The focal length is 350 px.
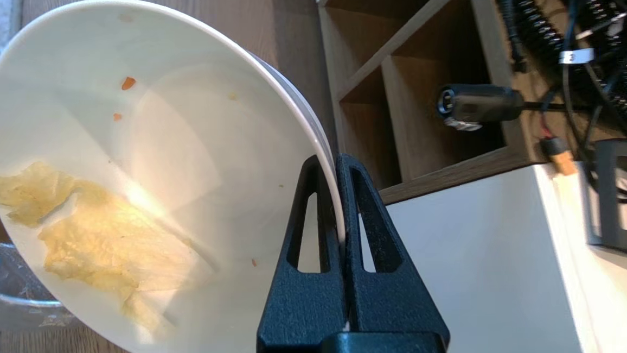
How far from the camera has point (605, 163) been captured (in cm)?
30.2

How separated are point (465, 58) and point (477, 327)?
0.33 metres

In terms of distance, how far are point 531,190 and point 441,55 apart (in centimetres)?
23.9

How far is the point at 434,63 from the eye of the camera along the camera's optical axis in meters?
0.48

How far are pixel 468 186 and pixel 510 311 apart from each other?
116mm

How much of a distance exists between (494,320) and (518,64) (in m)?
0.23

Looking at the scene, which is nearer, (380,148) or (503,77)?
(503,77)

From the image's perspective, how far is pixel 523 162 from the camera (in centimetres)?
29.8

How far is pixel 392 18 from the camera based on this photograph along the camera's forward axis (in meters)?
0.65

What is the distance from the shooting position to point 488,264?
0.33 meters

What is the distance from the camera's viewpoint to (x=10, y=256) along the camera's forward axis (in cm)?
45.1

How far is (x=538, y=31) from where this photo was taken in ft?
1.03

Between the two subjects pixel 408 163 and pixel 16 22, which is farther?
pixel 16 22

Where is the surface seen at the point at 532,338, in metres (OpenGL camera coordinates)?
(0.181, -0.134, -0.294)

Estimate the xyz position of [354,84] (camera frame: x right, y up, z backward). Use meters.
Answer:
(0.061, 0.136, -0.522)

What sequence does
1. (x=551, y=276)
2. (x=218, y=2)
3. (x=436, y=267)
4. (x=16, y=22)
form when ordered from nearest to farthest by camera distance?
1. (x=551, y=276)
2. (x=436, y=267)
3. (x=16, y=22)
4. (x=218, y=2)

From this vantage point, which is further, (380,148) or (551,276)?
(380,148)

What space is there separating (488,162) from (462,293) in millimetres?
135

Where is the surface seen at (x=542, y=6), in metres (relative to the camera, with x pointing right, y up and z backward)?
(0.213, 0.158, -0.331)

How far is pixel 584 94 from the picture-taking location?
1.047 feet

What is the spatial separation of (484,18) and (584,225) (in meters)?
0.20

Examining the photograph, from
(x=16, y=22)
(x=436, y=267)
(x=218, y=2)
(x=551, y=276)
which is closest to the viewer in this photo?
(x=551, y=276)

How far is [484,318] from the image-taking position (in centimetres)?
33.4
